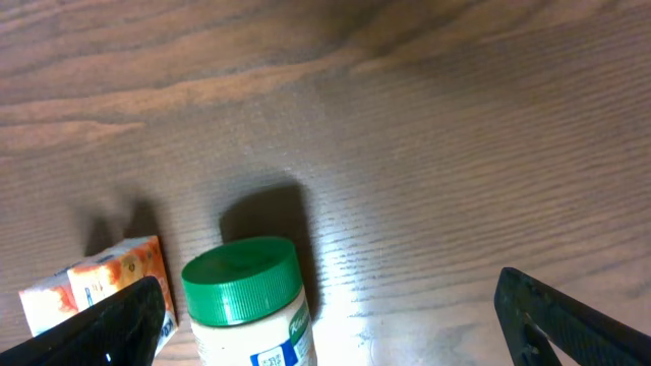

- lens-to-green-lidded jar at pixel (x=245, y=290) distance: 15.8 centimeters.
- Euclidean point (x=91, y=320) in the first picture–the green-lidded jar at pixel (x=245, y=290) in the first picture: 9.4 centimeters.
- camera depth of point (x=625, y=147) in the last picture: 19.7 centimeters.
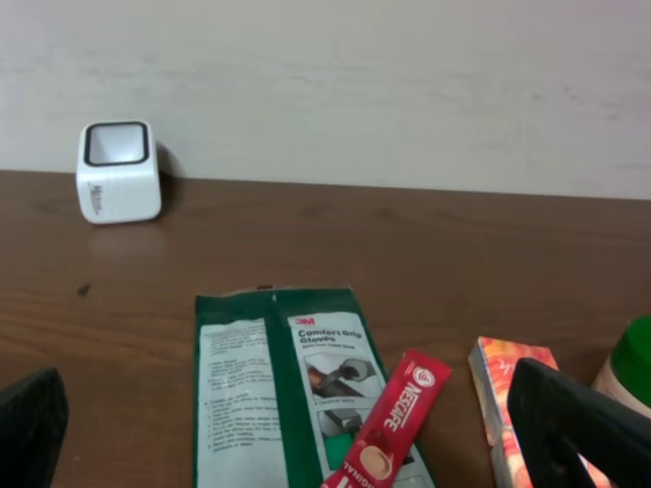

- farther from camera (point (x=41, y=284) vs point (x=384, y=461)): Point (x=41, y=284).
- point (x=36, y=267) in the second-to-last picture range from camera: 24.1 centimeters.
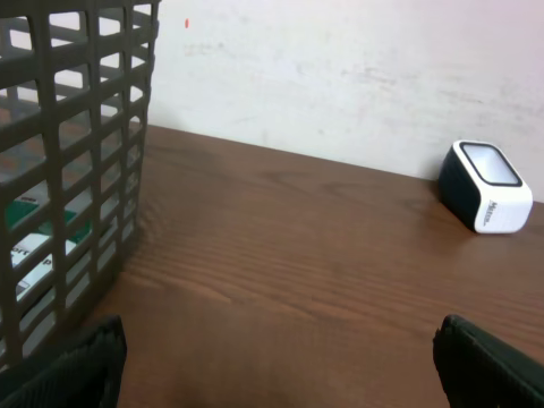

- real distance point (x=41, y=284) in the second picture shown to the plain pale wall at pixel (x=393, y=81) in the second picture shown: 45.0 centimeters.
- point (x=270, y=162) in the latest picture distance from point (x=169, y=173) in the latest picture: 15.5 centimeters.
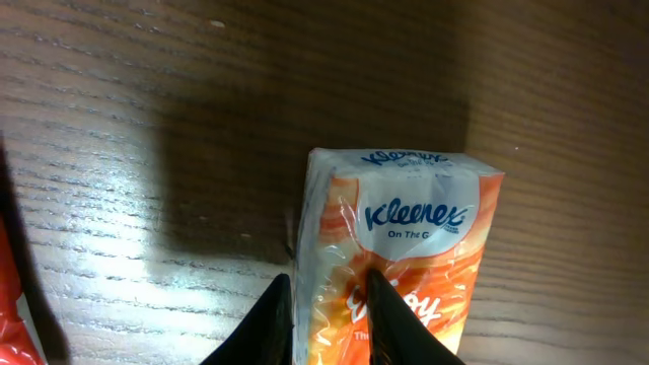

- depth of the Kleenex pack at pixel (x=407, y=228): 8.7 centimeters.
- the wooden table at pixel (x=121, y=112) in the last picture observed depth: 8.0 centimeters.
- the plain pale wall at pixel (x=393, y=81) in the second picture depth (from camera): 54.8 centimeters.
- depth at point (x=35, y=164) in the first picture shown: 22.7 centimeters.
